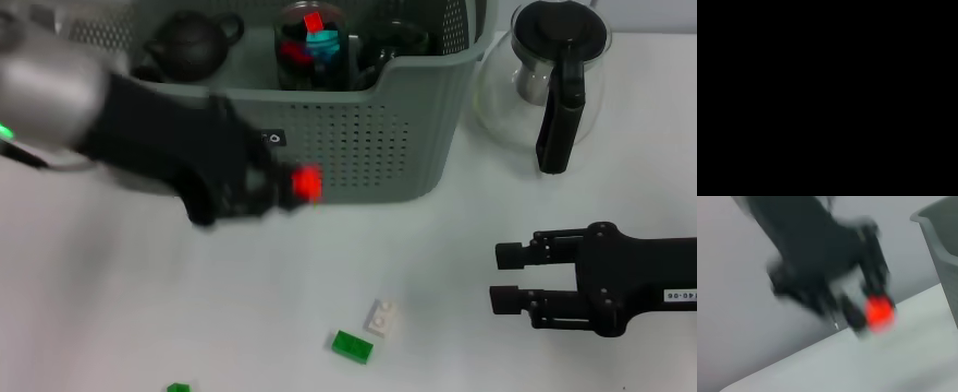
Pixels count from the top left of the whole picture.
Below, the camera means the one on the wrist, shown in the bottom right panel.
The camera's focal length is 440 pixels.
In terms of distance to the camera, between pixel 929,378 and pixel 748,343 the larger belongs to pixel 748,343.
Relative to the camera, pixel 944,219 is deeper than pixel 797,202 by 11.8 cm.
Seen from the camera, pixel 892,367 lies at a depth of 58.9 cm.
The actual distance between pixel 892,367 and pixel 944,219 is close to 20.9 cm.
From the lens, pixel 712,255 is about 74.4 cm away.
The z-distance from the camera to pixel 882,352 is 64.5 cm.
